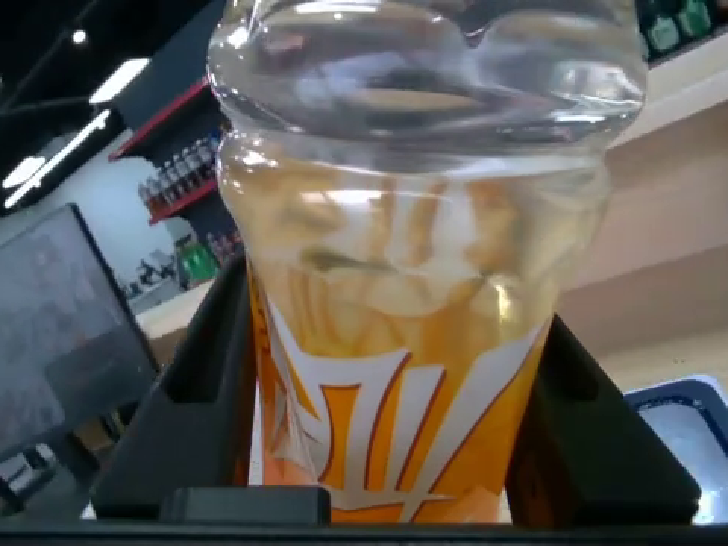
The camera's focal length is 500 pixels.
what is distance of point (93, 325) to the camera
Somewhere near 65.9 cm.
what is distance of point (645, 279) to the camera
Somewhere near 50.4 cm.
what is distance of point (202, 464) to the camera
Somewhere near 6.6 cm.
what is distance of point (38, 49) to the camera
Somewhere near 322.8 cm.
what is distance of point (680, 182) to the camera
Somewhere near 47.4 cm.
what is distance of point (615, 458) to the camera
Somewhere near 7.2 cm.
